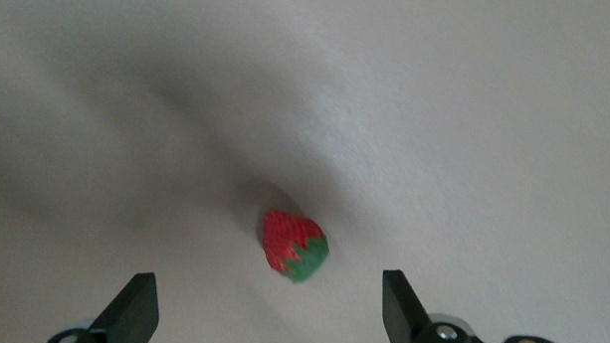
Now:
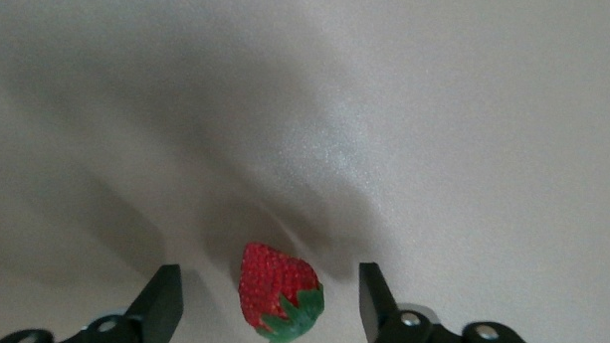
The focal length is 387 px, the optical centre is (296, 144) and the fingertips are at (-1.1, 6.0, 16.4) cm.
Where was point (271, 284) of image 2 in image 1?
[286, 237]
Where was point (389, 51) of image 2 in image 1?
[369, 52]
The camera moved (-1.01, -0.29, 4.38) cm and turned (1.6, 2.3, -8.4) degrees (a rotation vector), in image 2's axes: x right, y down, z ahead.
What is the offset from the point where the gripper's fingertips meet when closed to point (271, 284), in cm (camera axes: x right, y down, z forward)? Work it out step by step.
Same point in image 1: (286, 237)
Lens distortion: small
Without the rotation = (286, 237) rotated by (-1.6, -2.3, 8.4) degrees = (256, 245)
Parallax in y = 245 - 284 = -39 px
Pixels from centre = 245 - 144 = 101 px
Depth = (focal length * move down - pixels from centre * move ahead) / parallax = (387 * (-0.29) - 101 * 4.38) / (-39) = (-112.23 - 442.38) / (-39) = -554.61 / (-39) = 14.2 cm
Right of the camera = (x - centre x) * depth / focal length = (271 - 296) * 14.2 / 387 = -0.9 cm
Down from the camera = (y - centre y) * depth / focal length = (284 - 144) * 14.2 / 387 = 5.1 cm
Offset = (right, down, depth) - fingertips = (-0.9, 5.1, 14.2) - (-1.1, 6.0, 16.4) = (0.2, -0.9, -2.2) cm
Between the fingers? maybe
